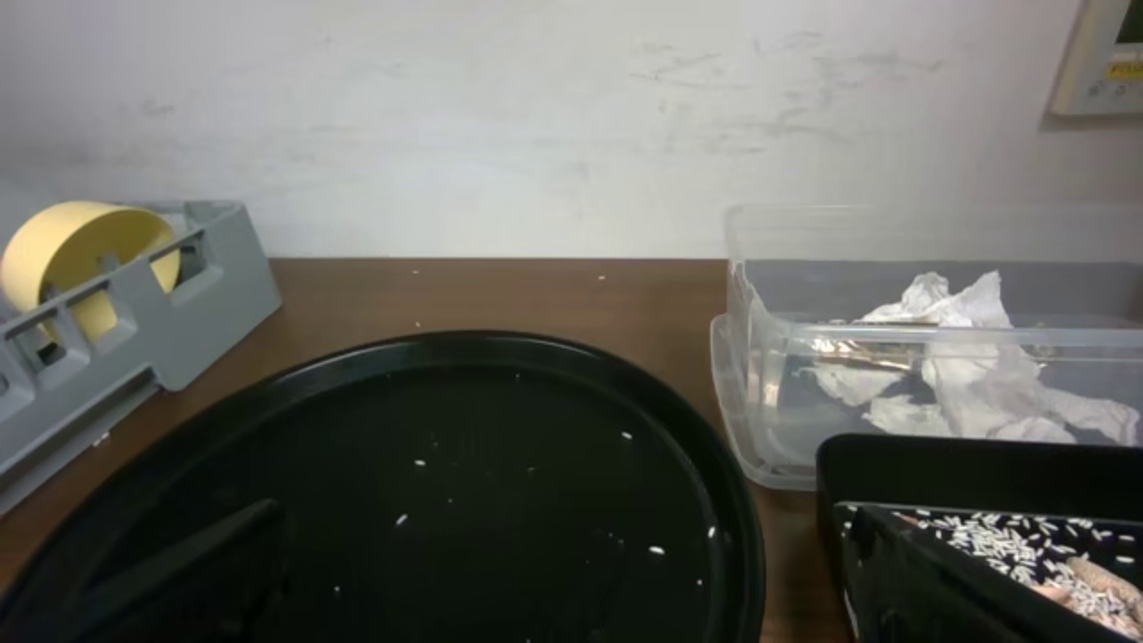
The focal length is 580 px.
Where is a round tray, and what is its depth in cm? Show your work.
Position in the image: (461, 484)
Edge pixels: (103, 486), (744, 488)
Apparent size = sqrt((744 - 103)^2 + (488 - 486)^2) = 641 px
True size ≈ 36.1 cm
Depth = focal length * true size / apparent size = 580 * 36.1 / 641 = 32.7 cm
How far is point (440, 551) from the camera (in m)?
0.299
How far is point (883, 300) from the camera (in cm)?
47.3
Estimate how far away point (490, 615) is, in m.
0.265
